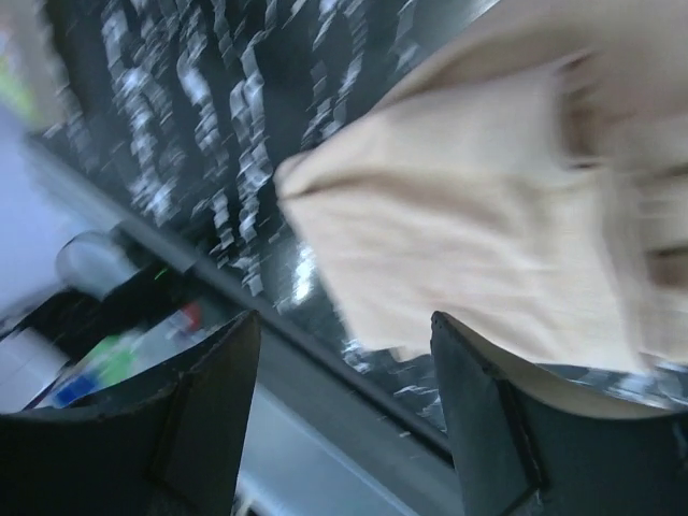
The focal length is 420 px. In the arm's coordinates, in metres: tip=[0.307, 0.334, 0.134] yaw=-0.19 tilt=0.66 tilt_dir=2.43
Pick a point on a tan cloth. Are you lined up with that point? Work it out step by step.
Tan cloth: at (488, 198)
Where the gripper would land if lowered vertically: (443, 221)
Offset right in the image ≈ 0.021 m
Offset up in the image ≈ 0.019 m
Image right, in the arm's axes = (cos(yaw), sin(yaw)) = (cos(-0.19), sin(-0.19)) = (0.982, -0.189)
Image up, in the arm's axes = (-sin(yaw), cos(yaw)) = (0.189, 0.982)
Move = offset right · image right + offset up · image up = 0.021 · (0.982, -0.189) + 0.019 · (0.189, 0.982) = (0.024, 0.015) m
Target = tip + move = (0.307, 0.334) + (0.024, 0.015) = (0.331, 0.349) m
Distance to move = √(0.024² + 0.015²) = 0.028 m
Lined up (within 0.02 m)? 0.028 ≥ 0.02, so no
